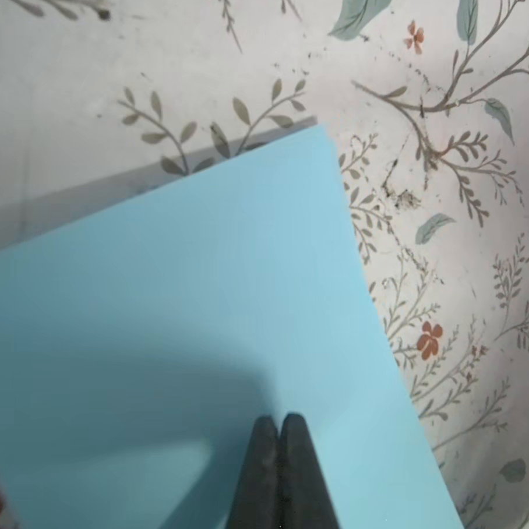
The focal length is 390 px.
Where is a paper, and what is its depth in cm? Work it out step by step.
Location: (186, 314)
Edges: (0, 481), (389, 347)
Size in the image = sqrt((389 - 0)^2 + (481 - 347)^2) = 411 px
Actual size: about 10.3 cm
Distance = focal length * actual size / size in the image = 390 * 10.3 / 411 = 9.8 cm
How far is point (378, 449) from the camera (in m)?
0.124
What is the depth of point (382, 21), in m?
0.129
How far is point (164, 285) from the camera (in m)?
0.086
